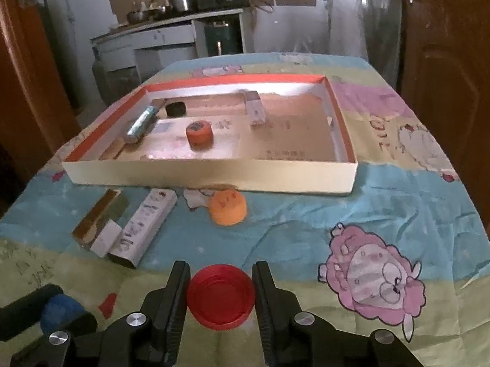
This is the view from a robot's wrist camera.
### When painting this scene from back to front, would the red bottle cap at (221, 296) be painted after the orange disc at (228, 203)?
yes

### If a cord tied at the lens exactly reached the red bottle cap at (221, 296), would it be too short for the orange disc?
yes

